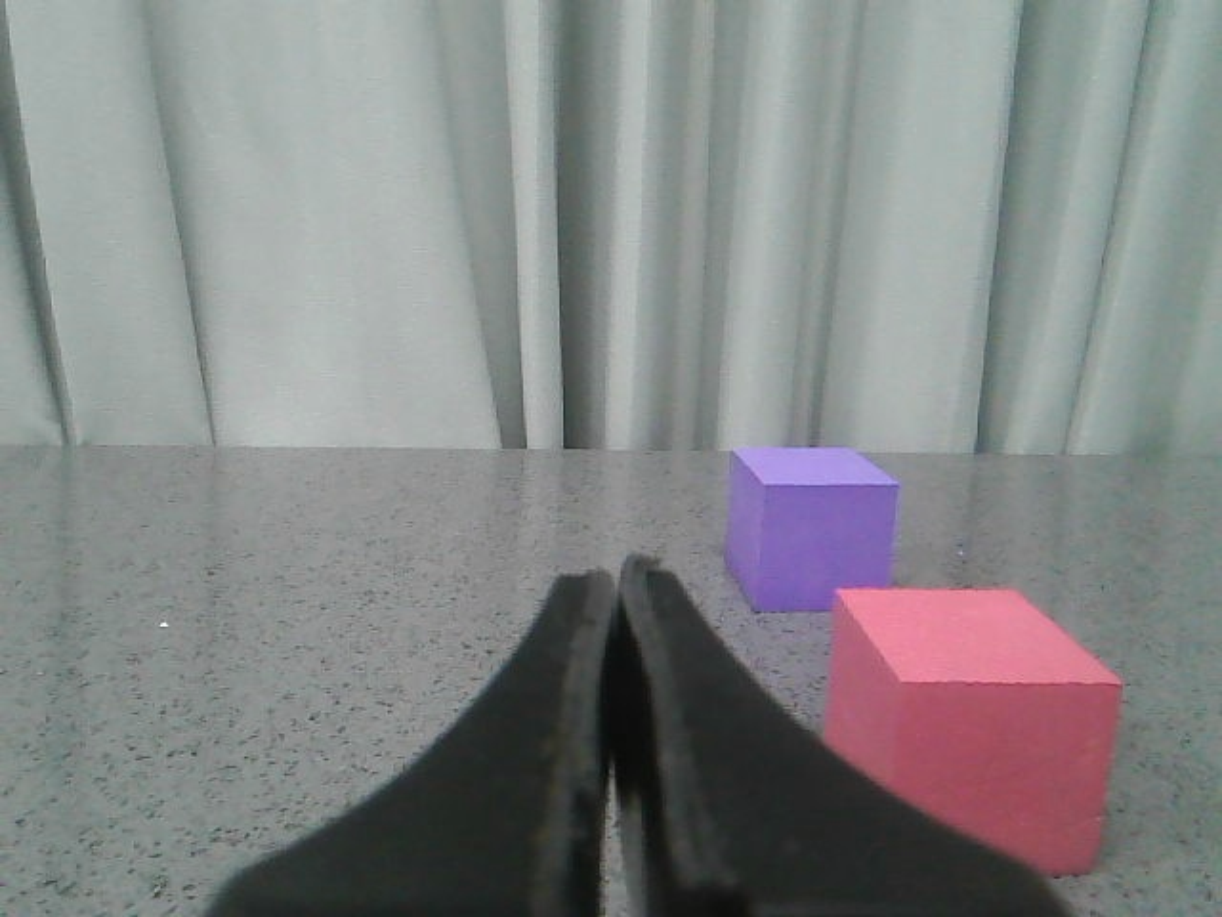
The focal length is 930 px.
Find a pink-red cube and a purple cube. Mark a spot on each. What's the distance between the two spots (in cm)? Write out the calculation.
Pink-red cube: pixel (965, 702), depth ≈ 24.4 cm
Purple cube: pixel (812, 511), depth ≈ 40.8 cm
Offset across the image ≈ 3.3 cm
Depth offset = 40.8 - 24.4 = 16.4 cm
Straight-line distance = sqrt(offset across the image^2 + depth offset^2) = sqrt(3.3^2 + 16.4^2) = 16.7 cm
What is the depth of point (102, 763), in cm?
29.8
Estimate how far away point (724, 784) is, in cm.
6.9
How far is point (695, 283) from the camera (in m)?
0.685
